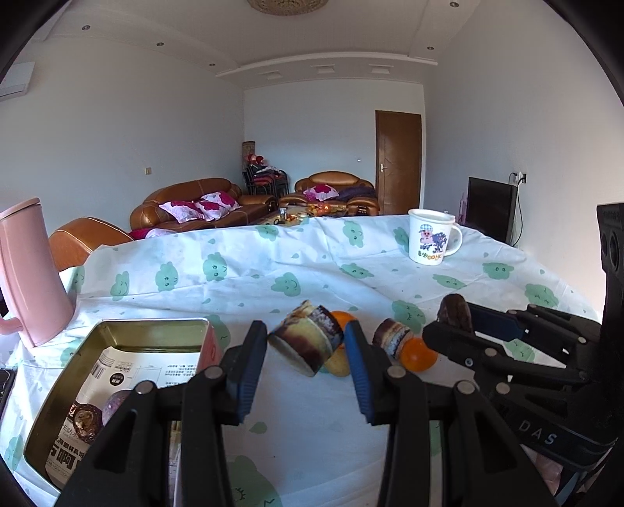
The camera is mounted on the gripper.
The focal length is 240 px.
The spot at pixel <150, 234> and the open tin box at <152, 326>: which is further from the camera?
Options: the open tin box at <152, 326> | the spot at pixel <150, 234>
the spot at pixel <150, 234>

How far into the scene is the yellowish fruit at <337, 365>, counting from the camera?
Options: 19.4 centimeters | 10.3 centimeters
19.4 centimeters

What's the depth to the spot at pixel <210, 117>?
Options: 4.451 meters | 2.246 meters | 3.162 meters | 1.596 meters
3.162 meters

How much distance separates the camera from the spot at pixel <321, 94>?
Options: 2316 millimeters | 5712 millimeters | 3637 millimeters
3637 millimeters

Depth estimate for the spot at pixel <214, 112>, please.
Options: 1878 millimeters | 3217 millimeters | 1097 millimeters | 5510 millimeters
3217 millimeters

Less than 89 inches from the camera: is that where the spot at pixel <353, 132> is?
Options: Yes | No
No

